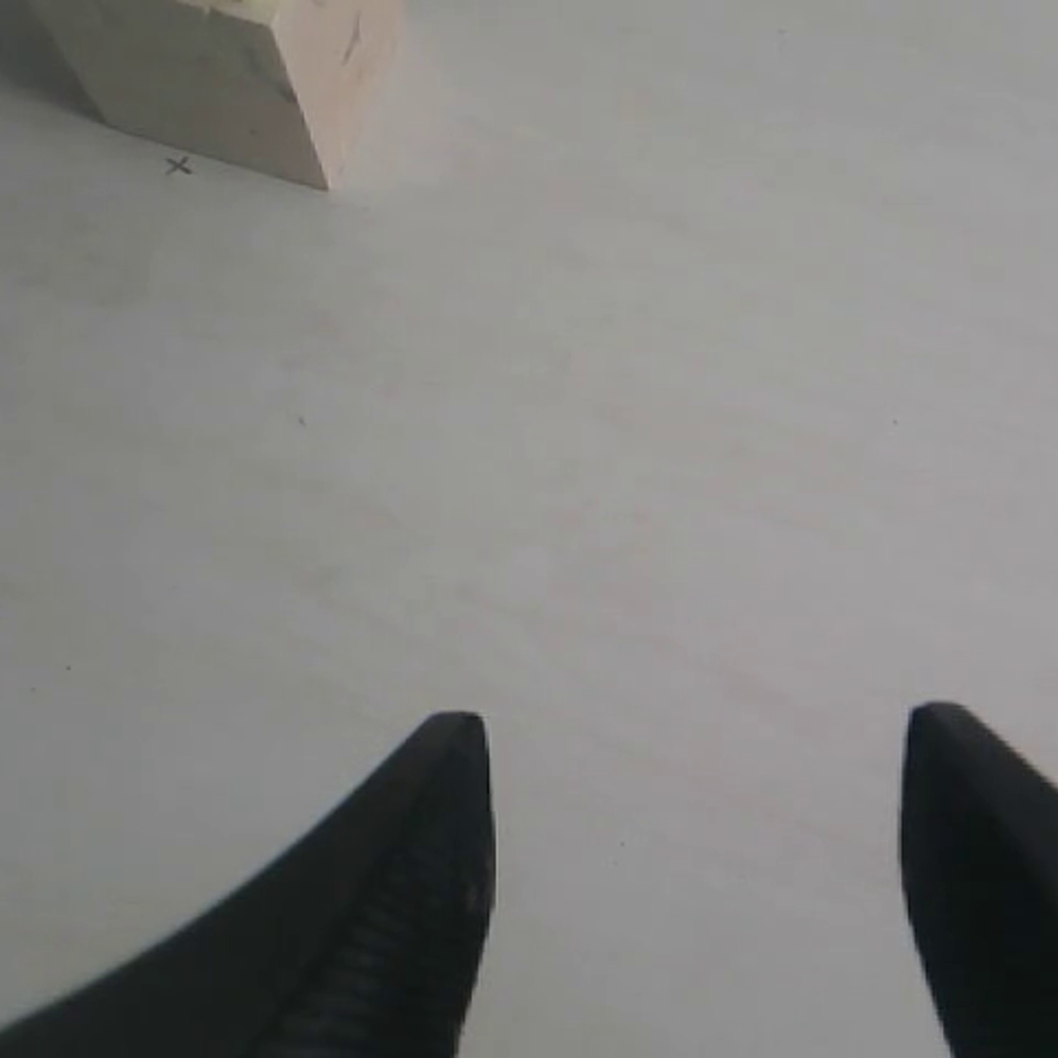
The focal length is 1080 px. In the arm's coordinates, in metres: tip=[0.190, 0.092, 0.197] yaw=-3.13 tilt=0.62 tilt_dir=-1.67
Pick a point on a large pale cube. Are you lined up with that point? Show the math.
Large pale cube: pixel (243, 82)
Going straight down, the gripper lands at: (612, 783)
Gap right in the image ≈ -0.121 m
Gap up in the image ≈ 0.202 m
Image right, in the arm's axes = (cos(yaw), sin(yaw)) = (cos(-3.13), sin(-3.13)) = (-1.000, -0.012)
Image up, in the arm's axes = (-sin(yaw), cos(yaw)) = (0.012, -1.000)
Move = gap right * image right + gap up * image up = -0.121 * (-1.000, -0.012) + 0.202 * (0.012, -1.000) = (0.123, -0.201) m
Goal = tip + move = (0.190, 0.092) + (0.123, -0.201) = (0.313, -0.109) m
Distance to move = sqrt(0.123^2 + (-0.201)^2) = 0.236 m
Lined up (within 0.02 m)? 0.236 >= 0.02, so no
